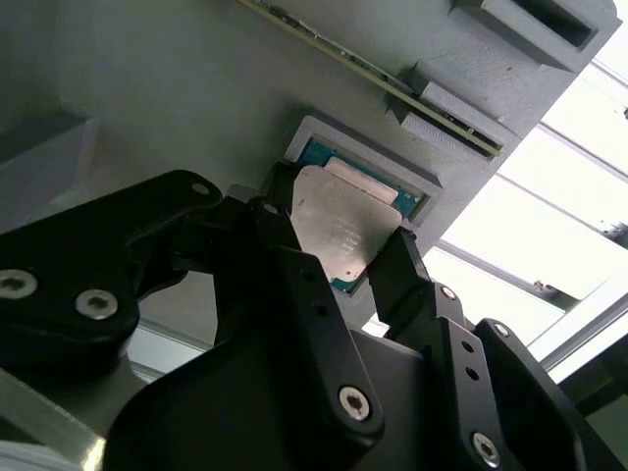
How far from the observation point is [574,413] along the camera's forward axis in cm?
9.1

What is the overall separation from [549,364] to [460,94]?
0.536ft

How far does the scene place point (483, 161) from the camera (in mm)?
122

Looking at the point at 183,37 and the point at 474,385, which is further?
the point at 183,37

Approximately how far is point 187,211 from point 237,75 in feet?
0.20

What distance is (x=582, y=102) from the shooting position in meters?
0.14

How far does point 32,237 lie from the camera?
0.07 meters

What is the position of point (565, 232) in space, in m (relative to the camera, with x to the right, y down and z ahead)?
(0.111, 0.000, 0.169)

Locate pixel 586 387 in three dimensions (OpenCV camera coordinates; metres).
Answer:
(1.013, 0.572, 1.420)

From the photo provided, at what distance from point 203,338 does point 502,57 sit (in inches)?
7.18

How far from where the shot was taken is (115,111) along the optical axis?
143 millimetres

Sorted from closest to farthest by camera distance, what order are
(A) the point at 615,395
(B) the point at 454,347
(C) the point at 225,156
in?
(B) the point at 454,347 < (C) the point at 225,156 < (A) the point at 615,395

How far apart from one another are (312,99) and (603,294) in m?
0.17

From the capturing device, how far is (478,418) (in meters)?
0.07

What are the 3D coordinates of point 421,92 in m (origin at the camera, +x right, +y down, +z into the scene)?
(0.032, -0.041, 0.113)

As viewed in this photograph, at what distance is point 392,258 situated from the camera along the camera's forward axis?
14.6 centimetres

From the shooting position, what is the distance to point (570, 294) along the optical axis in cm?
18.5

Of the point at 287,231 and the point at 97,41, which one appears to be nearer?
the point at 287,231

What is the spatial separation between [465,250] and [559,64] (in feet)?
0.29

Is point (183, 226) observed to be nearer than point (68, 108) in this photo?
Yes

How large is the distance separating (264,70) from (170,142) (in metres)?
0.05

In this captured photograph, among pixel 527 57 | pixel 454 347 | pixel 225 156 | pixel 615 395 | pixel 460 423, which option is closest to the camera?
pixel 460 423

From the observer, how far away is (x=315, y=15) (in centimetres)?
12.3
